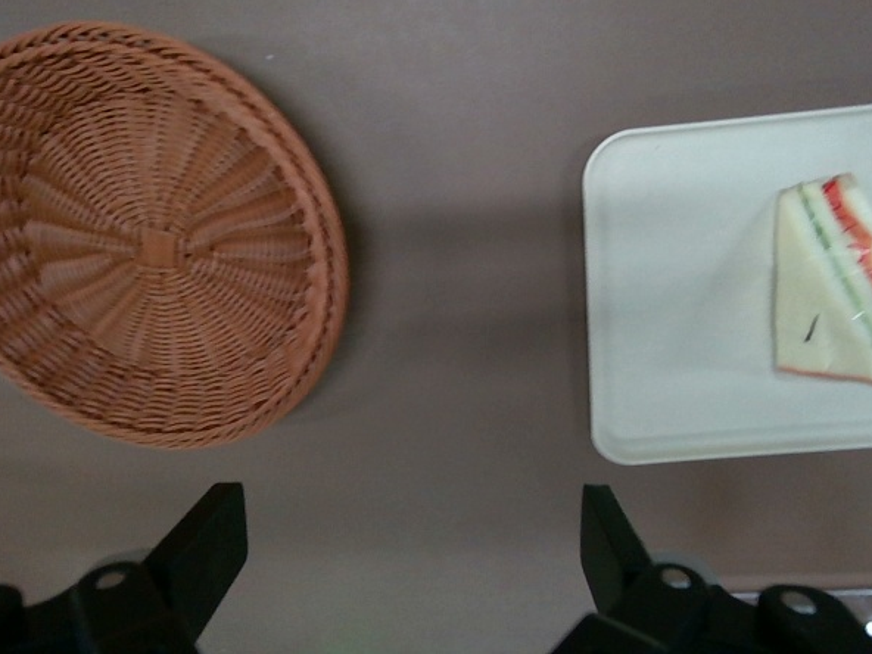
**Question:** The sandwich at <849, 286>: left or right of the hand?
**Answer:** right

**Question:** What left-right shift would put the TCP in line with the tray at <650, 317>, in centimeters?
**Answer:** 16.0 right

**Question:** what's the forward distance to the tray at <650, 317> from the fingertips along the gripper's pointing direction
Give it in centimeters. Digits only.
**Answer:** 27.8

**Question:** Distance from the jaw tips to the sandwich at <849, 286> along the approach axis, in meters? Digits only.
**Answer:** 0.227

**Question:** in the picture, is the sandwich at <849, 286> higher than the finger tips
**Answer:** yes

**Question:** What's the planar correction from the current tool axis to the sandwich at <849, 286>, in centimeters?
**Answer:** 27.7 right / 3.0 up

